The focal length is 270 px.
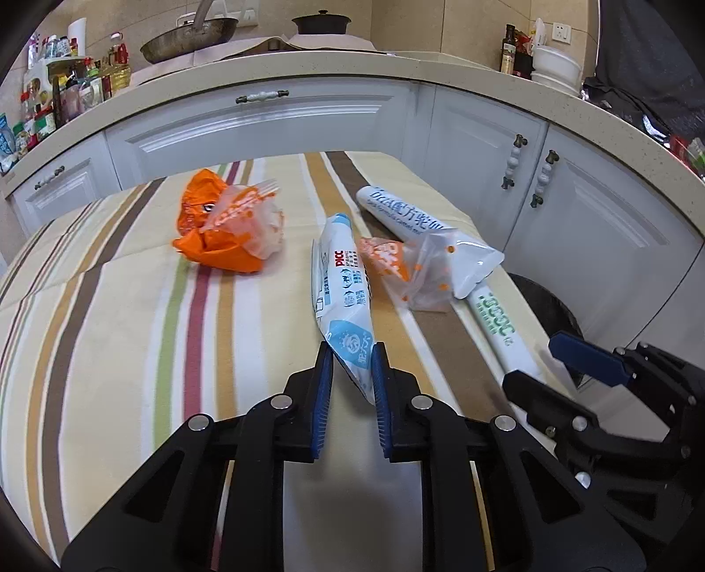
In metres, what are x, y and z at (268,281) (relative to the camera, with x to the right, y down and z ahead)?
(-0.058, -0.002, 0.179)

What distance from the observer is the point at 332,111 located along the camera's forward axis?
22.28 inches

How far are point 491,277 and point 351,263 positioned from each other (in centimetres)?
11.3

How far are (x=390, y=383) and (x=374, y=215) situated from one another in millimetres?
180

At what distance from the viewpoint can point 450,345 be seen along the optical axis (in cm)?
14.9

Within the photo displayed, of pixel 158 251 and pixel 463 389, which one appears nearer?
pixel 463 389

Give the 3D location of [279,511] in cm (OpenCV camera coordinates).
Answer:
(-1.7, 5.3, 4.5)

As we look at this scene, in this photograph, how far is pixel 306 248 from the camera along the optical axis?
8.07 inches

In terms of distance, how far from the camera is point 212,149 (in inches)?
19.97

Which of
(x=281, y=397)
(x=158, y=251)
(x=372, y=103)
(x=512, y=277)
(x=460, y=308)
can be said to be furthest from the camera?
(x=372, y=103)

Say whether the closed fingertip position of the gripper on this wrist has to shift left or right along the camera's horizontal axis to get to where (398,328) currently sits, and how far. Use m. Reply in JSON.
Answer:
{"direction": "right", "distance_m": 0.027}

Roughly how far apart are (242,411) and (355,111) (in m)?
0.687

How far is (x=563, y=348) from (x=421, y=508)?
11.8 cm

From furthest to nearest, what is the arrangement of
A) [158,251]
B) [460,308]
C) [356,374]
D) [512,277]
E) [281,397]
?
[512,277], [158,251], [460,308], [356,374], [281,397]

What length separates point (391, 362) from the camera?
14.0cm

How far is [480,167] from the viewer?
0.521 metres

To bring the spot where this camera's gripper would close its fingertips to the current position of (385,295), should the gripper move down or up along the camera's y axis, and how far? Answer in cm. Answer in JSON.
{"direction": "up", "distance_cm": 2.7}

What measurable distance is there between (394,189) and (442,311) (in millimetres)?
170

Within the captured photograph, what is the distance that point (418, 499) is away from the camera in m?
0.089

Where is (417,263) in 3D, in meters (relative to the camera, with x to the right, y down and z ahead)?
(0.037, -0.012, 0.153)

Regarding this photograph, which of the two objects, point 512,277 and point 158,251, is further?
point 512,277

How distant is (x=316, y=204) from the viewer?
0.835ft

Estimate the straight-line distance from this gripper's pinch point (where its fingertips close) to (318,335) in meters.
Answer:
0.029

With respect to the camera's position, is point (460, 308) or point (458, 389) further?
point (460, 308)

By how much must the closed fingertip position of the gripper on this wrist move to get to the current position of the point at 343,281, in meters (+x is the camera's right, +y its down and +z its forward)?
(-0.005, -0.036, 0.011)

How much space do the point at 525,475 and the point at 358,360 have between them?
0.085 metres

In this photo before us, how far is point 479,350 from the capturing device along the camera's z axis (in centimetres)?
14.6
